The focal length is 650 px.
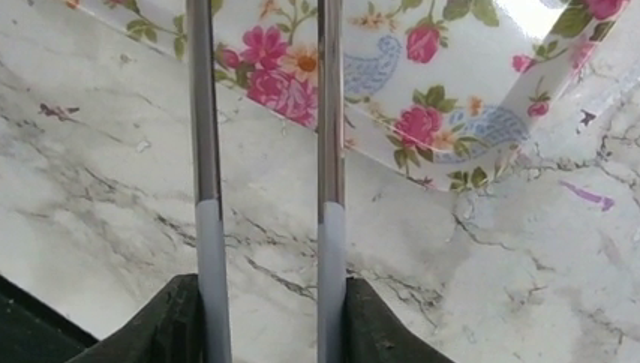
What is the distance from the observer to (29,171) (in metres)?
0.248

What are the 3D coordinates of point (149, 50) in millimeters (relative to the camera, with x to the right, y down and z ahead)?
(-61, -47, 233)

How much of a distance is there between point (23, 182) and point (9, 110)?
0.096 ft

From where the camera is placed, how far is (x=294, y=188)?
258 mm

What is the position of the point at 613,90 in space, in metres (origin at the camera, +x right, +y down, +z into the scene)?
(0.111, -0.034, 0.250)

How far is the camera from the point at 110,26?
9.00 inches

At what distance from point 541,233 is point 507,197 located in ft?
0.079

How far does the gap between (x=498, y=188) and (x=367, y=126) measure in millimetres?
62

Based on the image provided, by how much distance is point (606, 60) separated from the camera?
245mm

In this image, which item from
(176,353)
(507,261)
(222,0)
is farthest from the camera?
(507,261)

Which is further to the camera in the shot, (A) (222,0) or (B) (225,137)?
(B) (225,137)

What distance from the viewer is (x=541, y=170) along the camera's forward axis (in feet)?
0.858

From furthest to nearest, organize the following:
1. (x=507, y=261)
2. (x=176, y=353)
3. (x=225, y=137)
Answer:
(x=507, y=261) → (x=225, y=137) → (x=176, y=353)

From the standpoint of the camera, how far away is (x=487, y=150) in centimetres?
24.5

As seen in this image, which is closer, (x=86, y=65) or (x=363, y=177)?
(x=86, y=65)

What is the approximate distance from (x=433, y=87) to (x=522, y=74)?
0.107ft

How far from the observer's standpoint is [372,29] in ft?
0.759

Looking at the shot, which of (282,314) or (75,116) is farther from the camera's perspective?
(282,314)

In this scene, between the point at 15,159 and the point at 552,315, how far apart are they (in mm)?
235

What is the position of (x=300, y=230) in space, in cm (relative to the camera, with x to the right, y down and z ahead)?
(-0.8, 2.0, 26.6)

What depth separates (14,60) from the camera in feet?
0.758

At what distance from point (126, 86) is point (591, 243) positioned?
199 mm

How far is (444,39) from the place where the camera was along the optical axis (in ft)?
0.770
